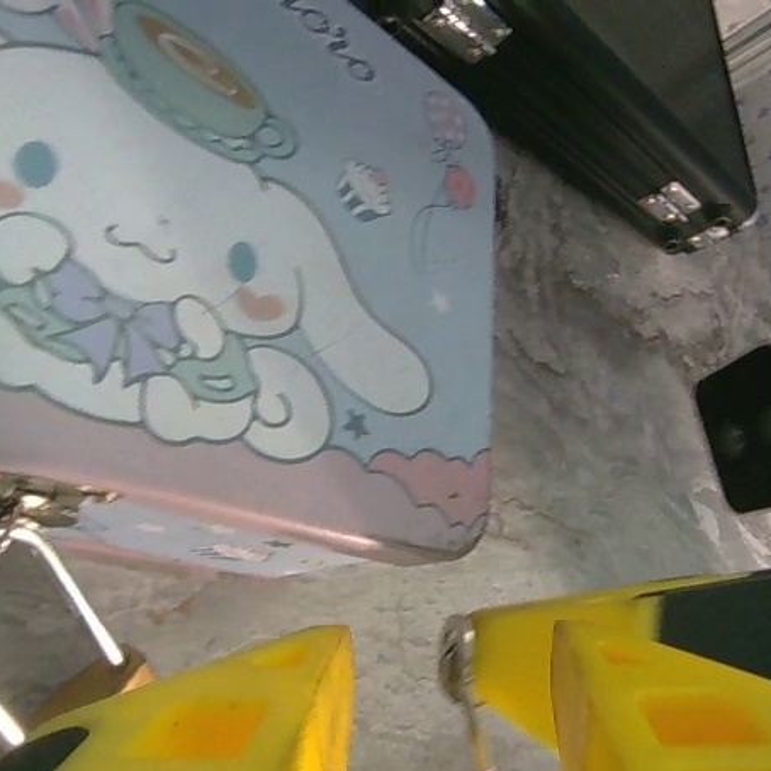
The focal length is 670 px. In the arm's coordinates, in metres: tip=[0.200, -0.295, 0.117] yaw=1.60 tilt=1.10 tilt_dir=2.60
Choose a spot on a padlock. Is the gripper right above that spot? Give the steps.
Padlock: at (67, 688)
Where the gripper would land: (142, 671)
Gap right in the picture ~ -0.018 m
Gap up in the picture ~ -0.003 m
Picture right, in the arm's axes = (cos(yaw), sin(yaw)) = (cos(1.60), sin(1.60)) = (-0.029, 1.000)
Picture up, in the arm's axes = (-sin(yaw), cos(yaw)) = (-1.000, -0.029)
Move = gap right * picture right + gap up * picture up = -0.018 * (-0.029, 1.000) + (-0.003) * (-1.000, -0.029) = (0.004, -0.018) m
Target = tip + move = (0.200, -0.295) + (0.004, -0.018) = (0.204, -0.313) m
Distance to move = sqrt(0.004**2 + (-0.018)**2) = 0.018 m
Lined up (within 0.02 m)? 0.018 < 0.02, so yes
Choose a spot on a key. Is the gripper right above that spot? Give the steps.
Key: at (469, 705)
Where the gripper would land: (142, 671)
Gap right in the picture ~ 0.038 m
Gap up in the picture ~ -0.007 m
Picture right, in the arm's axes = (cos(yaw), sin(yaw)) = (cos(1.60), sin(1.60)) = (-0.029, 1.000)
Picture up, in the arm's axes = (-sin(yaw), cos(yaw)) = (-1.000, -0.029)
Move = gap right * picture right + gap up * picture up = 0.038 * (-0.029, 1.000) + (-0.007) * (-1.000, -0.029) = (0.006, 0.038) m
Target = tip + move = (0.200, -0.295) + (0.006, 0.038) = (0.206, -0.257) m
Distance to move = sqrt(0.006**2 + 0.038**2) = 0.038 m
Lined up (within 0.02 m)? 0.038 >= 0.02, so no
